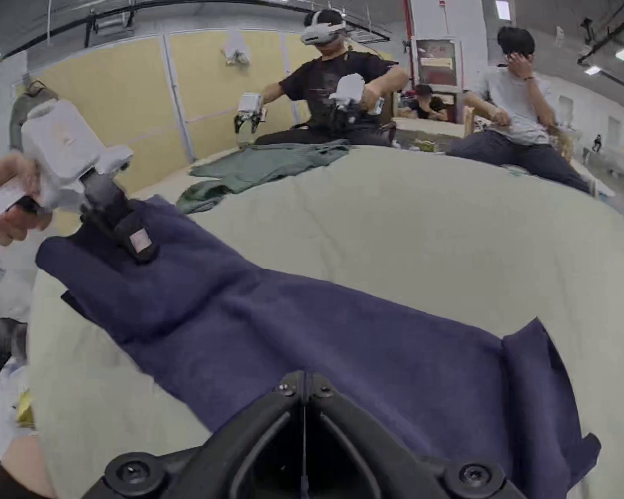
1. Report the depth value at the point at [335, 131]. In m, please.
about 1.095 m
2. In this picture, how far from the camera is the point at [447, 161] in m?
about 0.694 m
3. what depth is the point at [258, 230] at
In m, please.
about 0.415 m
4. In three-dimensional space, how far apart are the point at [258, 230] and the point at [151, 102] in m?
about 1.415 m
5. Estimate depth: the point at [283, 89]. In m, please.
about 1.202 m
